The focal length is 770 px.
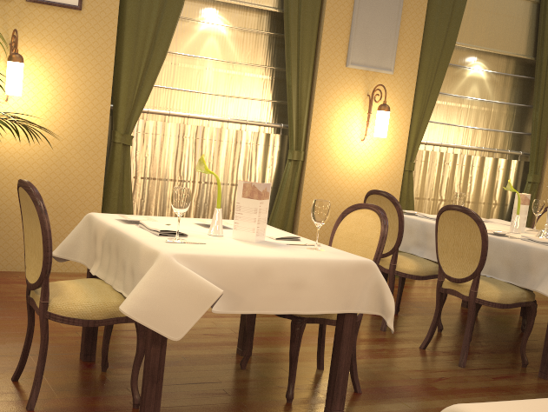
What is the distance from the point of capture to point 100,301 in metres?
3.22

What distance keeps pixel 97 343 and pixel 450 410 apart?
117 inches

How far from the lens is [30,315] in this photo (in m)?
3.41

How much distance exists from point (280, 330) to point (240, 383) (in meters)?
1.18

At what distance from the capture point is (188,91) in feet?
21.2

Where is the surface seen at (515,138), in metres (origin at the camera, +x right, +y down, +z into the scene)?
(2.54, -0.70, 8.40)

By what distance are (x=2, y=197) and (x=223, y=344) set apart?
2.27 meters

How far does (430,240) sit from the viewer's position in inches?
219

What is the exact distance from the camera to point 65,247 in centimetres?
390

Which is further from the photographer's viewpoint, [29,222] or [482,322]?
[482,322]

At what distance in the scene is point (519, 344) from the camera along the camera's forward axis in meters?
5.45

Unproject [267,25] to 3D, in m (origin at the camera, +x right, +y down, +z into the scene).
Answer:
(-0.07, -1.57, 6.80)

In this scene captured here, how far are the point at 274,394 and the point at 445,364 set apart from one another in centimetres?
140

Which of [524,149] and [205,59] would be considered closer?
[205,59]

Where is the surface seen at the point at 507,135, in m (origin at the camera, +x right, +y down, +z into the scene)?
(2.44, -0.74, 8.35)

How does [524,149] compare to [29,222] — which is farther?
[524,149]

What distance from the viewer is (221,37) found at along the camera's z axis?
6603 mm

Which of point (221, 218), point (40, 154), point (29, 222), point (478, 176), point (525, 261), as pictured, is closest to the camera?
point (29, 222)

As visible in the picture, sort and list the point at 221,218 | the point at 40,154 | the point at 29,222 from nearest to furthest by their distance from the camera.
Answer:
the point at 29,222 → the point at 221,218 → the point at 40,154

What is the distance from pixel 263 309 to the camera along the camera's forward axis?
3.20 meters

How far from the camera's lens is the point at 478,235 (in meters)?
4.62

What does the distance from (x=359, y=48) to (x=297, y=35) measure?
0.62m

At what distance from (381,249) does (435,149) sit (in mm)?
4264
